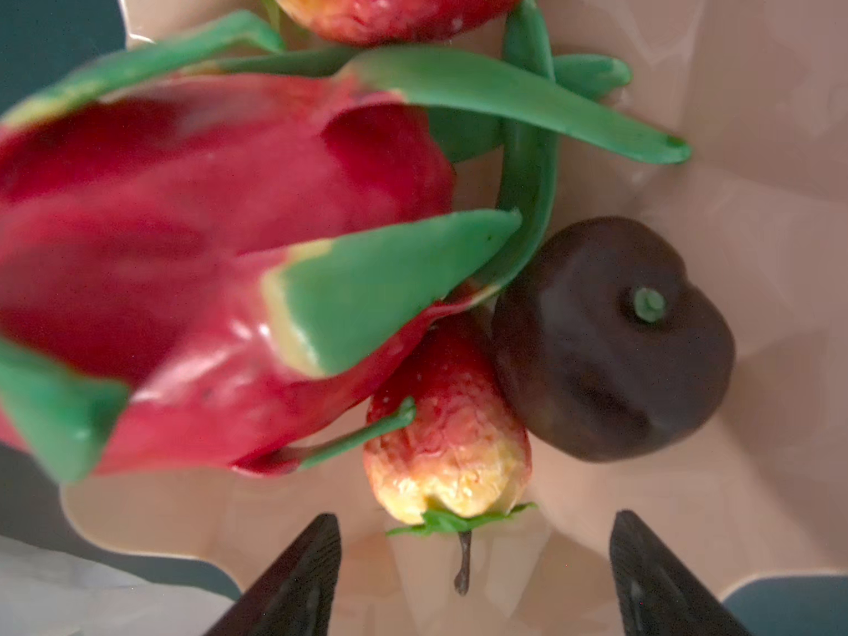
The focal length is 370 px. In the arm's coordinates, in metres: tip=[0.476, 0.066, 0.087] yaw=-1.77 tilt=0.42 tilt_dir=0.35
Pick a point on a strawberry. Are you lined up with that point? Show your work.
Strawberry: pixel (446, 449)
Going straight down, the gripper lands at: (474, 502)
Error right in the image ≈ -0.009 m
Error up in the image ≈ 0.014 m
Image right, in the arm's axes = (cos(yaw), sin(yaw)) = (cos(-1.77), sin(-1.77)) = (-0.198, -0.980)
Image up, in the arm's axes = (-sin(yaw), cos(yaw)) = (0.980, -0.198)
Move = error right × image right + error up × image up = -0.009 × (-0.198, -0.980) + 0.014 × (0.980, -0.198) = (0.016, 0.006) m
Target = tip + move = (0.476, 0.066) + (0.016, 0.006) = (0.492, 0.072) m
Distance to move = √(0.016² + 0.006²) = 0.017 m
Lined up (within 0.02 m)? 0.017 < 0.02, so yes
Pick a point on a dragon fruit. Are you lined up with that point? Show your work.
Dragon fruit: pixel (183, 259)
Going straight down, the gripper lands at: (474, 502)
Error right in the image ≈ -0.042 m
Error up in the image ≈ 0.063 m
Image right, in the arm's axes = (cos(yaw), sin(yaw)) = (cos(-1.77), sin(-1.77)) = (-0.198, -0.980)
Image up, in the arm's axes = (-sin(yaw), cos(yaw)) = (0.980, -0.198)
Move = error right × image right + error up × image up = -0.042 × (-0.198, -0.980) + 0.063 × (0.980, -0.198) = (0.070, 0.029) m
Target = tip + move = (0.476, 0.066) + (0.070, 0.029) = (0.546, 0.095) m
Distance to move = √(0.070² + 0.029²) = 0.076 m
Lined up (within 0.02 m)? 0.076 ≥ 0.02, so no
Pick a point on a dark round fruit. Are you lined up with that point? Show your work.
Dark round fruit: pixel (609, 345)
Going straight down, the gripper lands at: (474, 502)
Error right in the image ≈ 0.034 m
Error up in the image ≈ 0.046 m
Image right, in the arm's axes = (cos(yaw), sin(yaw)) = (cos(-1.77), sin(-1.77)) = (-0.198, -0.980)
Image up, in the arm's axes = (-sin(yaw), cos(yaw)) = (0.980, -0.198)
Move = error right × image right + error up × image up = 0.034 × (-0.198, -0.980) + 0.046 × (0.980, -0.198) = (0.038, -0.042) m
Target = tip + move = (0.476, 0.066) + (0.038, -0.042) = (0.514, 0.024) m
Distance to move = √(0.038² + (-0.042)²) = 0.057 m
Lined up (within 0.02 m)? 0.057 ≥ 0.02, so no
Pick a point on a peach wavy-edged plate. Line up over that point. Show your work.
Peach wavy-edged plate: pixel (788, 403)
Going straight down, the gripper lands at: (474, 502)
Error right in the image ≈ 0.082 m
Error up in the image ≈ 0.030 m
Image right, in the arm's axes = (cos(yaw), sin(yaw)) = (cos(-1.77), sin(-1.77)) = (-0.198, -0.980)
Image up, in the arm's axes = (-sin(yaw), cos(yaw)) = (0.980, -0.198)
Move = error right × image right + error up × image up = 0.082 × (-0.198, -0.980) + 0.030 × (0.980, -0.198) = (0.013, -0.086) m
Target = tip + move = (0.476, 0.066) + (0.013, -0.086) = (0.489, -0.020) m
Distance to move = √(0.013² + (-0.086)²) = 0.087 m
Lined up already (within 0.02 m)? 0.087 ≥ 0.02, so no
